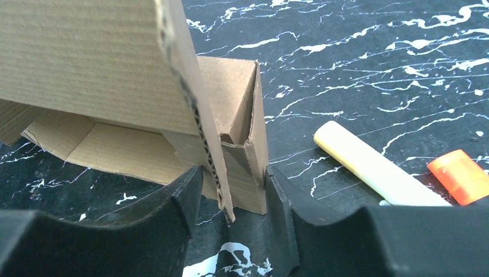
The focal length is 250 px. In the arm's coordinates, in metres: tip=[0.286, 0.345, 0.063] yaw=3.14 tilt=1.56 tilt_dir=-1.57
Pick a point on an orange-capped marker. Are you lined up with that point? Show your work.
Orange-capped marker: at (462, 177)
Spot straight below the gripper: (231, 170)
Gap right in the picture ≈ 0.147 m
Gap up in the picture ≈ 0.000 m
Picture right, in the arm's axes = (cos(yaw), sin(yaw)) = (cos(3.14), sin(3.14)) = (-1.000, 0.002)
Picture up, in the arm's axes = (-sin(yaw), cos(yaw)) = (-0.002, -1.000)
Move = gap right × picture right + gap up × picture up = 0.147 × (-1.000, 0.002) + 0.000 × (-0.002, -1.000) = (-0.147, 0.000) m
New position = tip + move = (0.286, 0.345) + (-0.147, 0.000) = (0.139, 0.345) m
Length of the move = √((-0.147)² + 0.000²) = 0.147 m
Lined up (within 0.02 m)? 0.147 ≥ 0.02, so no
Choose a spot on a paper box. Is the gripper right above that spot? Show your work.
Paper box: at (101, 72)
Spot straight below the gripper: (231, 170)
Gap right in the picture ≈ -0.036 m
Gap up in the picture ≈ -0.005 m (measured in the arm's xy plane; from this camera angle, the point appears above the landing spot)
Picture right, in the arm's axes = (cos(yaw), sin(yaw)) = (cos(3.14), sin(3.14)) = (-1.000, 0.002)
Picture up, in the arm's axes = (-sin(yaw), cos(yaw)) = (-0.002, -1.000)
Move = gap right × picture right + gap up × picture up = -0.036 × (-1.000, 0.002) + (-0.005) × (-0.002, -1.000) = (0.036, 0.005) m
New position = tip + move = (0.286, 0.345) + (0.036, 0.005) = (0.322, 0.350) m
Length of the move = √(0.036² + 0.005²) = 0.036 m
Lined up (within 0.02 m)? 0.036 ≥ 0.02, so no
